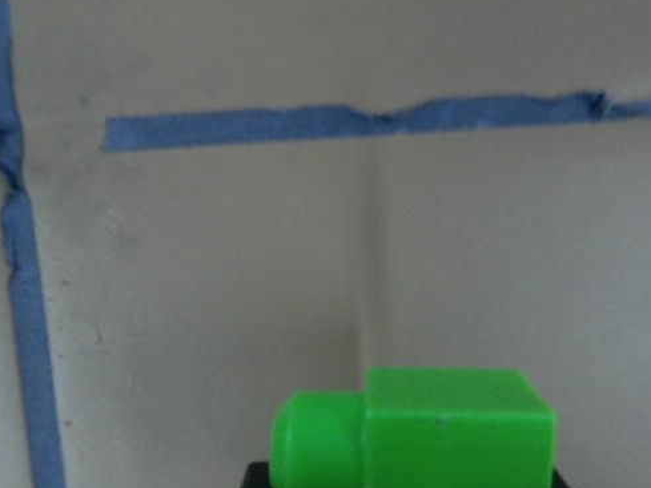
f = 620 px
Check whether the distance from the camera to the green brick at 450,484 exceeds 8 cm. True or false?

True.

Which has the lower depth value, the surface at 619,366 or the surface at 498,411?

The surface at 498,411.

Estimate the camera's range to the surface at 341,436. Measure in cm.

Approximately 13.8 cm.

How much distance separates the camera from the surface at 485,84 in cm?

Approximately 19.0 cm.

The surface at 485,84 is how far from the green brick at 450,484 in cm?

Approximately 12.0 cm.

